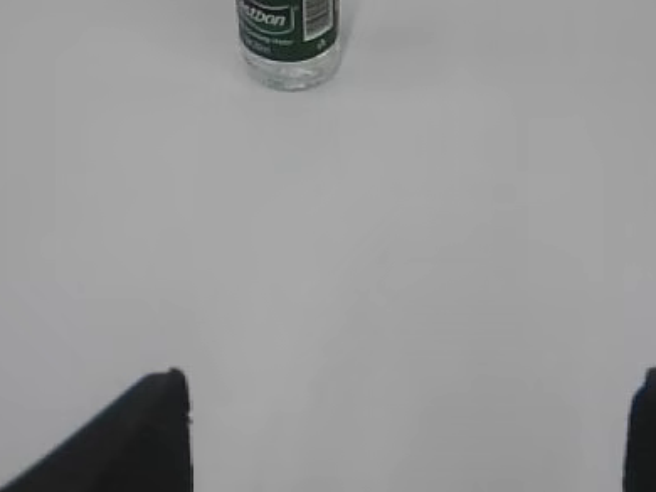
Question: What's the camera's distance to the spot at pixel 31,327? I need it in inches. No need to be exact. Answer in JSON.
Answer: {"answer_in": 16}

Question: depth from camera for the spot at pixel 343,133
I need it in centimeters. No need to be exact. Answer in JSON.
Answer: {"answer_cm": 47}

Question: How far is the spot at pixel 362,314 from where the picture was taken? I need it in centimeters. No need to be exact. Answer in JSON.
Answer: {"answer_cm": 40}

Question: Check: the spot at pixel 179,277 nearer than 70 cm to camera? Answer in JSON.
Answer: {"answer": true}

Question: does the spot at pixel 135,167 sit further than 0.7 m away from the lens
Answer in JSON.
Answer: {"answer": false}

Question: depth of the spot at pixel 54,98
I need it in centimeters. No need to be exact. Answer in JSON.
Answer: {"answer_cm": 49}

